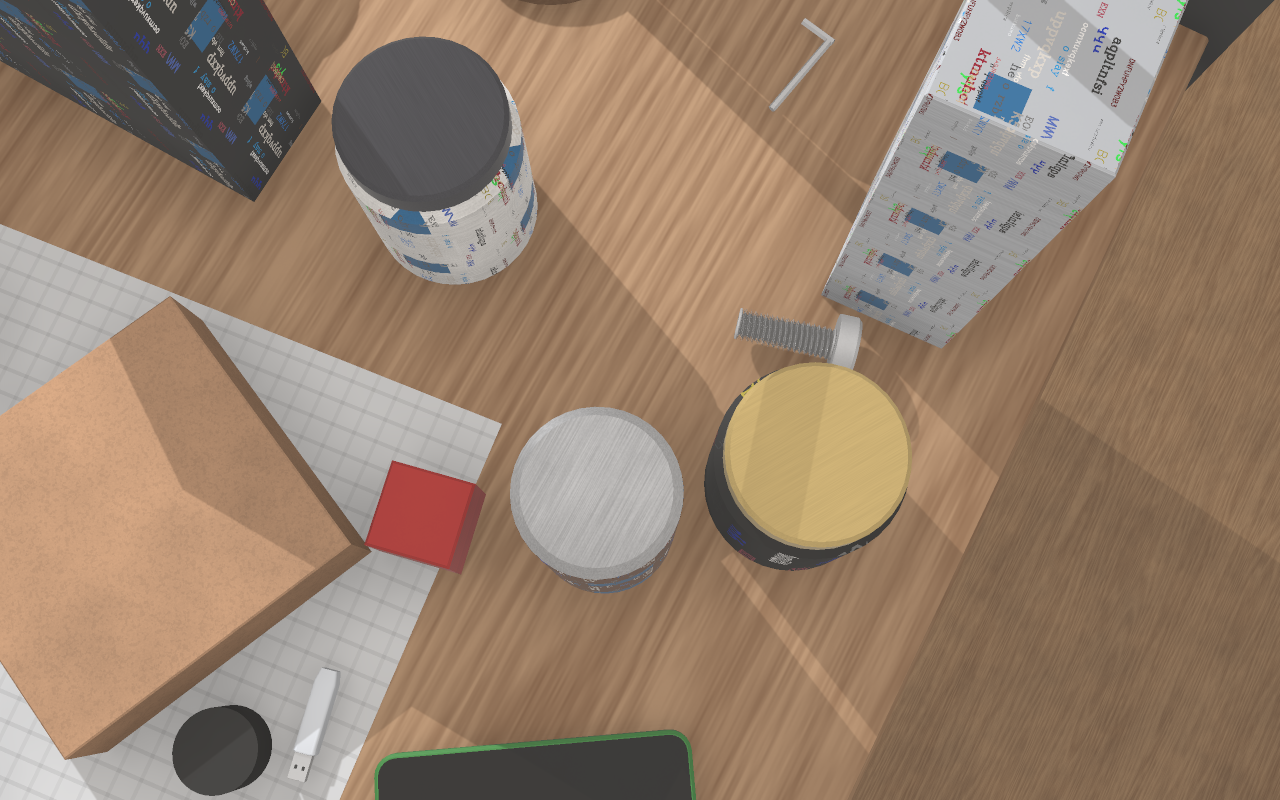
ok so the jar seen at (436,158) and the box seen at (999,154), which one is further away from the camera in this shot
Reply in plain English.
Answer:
The jar is more distant.
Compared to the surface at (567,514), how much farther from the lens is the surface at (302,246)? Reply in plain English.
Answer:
That's about 5.9 in.
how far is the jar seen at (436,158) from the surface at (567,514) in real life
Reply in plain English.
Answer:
Approximately 6.2 in.
